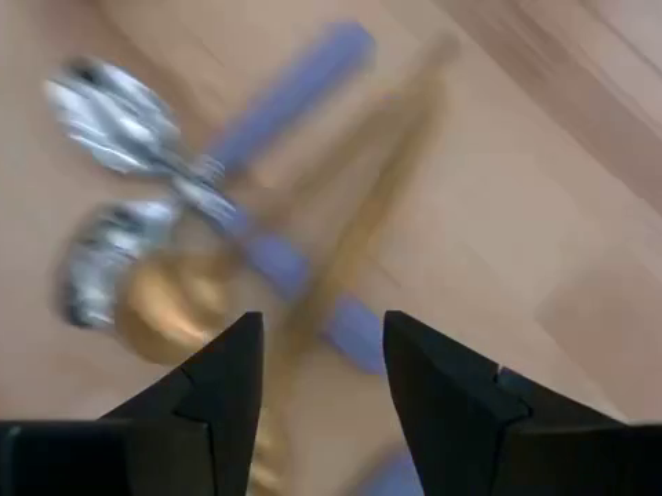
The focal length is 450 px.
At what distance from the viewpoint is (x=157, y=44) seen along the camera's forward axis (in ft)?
0.608

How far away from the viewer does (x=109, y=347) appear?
16.0cm

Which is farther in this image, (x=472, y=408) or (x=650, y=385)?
(x=650, y=385)

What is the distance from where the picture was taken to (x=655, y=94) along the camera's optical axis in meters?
0.202

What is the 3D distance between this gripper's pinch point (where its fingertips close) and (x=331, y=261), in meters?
0.066

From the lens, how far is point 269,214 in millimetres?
175

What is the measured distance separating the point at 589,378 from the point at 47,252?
21.1 cm

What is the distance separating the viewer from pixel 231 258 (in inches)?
6.68

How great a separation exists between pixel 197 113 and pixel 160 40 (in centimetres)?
3.8

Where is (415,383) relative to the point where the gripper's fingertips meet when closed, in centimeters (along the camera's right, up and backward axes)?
(1.6, -0.7, 2.1)

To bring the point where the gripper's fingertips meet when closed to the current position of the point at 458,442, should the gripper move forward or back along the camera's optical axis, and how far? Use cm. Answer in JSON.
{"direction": "back", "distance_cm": 3.6}

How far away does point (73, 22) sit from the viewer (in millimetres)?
184

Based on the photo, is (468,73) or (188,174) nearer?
(188,174)

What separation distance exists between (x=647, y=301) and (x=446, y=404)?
0.147m

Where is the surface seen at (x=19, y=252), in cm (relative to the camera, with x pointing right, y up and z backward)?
(-12.1, -0.2, -16.3)

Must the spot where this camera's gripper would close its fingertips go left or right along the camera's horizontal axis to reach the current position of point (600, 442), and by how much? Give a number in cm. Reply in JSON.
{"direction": "right", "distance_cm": 2.7}

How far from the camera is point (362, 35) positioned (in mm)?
193

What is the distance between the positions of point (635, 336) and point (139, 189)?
7.84 inches

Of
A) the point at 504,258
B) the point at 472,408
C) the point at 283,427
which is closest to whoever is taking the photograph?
the point at 472,408

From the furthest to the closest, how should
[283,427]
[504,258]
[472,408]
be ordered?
[504,258], [283,427], [472,408]

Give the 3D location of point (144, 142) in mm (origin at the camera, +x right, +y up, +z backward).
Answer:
(-71, 40, -165)

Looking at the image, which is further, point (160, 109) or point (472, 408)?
point (160, 109)

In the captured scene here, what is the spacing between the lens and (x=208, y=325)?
0.533ft

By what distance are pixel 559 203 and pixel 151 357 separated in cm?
17.0

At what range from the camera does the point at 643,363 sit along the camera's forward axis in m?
0.178

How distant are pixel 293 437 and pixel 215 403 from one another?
0.358ft

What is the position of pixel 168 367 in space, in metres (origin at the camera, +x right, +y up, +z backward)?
(-0.060, -0.044, -0.160)
